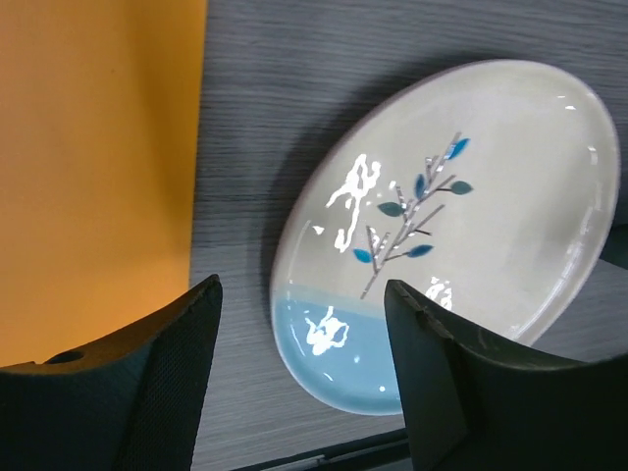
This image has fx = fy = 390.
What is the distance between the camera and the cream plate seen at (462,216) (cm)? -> Roughly 19.6 cm.
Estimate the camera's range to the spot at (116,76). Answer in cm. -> Roughly 12.1 cm.
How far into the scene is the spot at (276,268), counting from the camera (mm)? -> Roughly 167 mm.
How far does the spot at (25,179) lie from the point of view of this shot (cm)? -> Roughly 12.7 cm.
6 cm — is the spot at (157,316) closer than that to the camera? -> No.
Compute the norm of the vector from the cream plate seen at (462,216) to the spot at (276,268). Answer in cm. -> Roughly 9.9 cm.
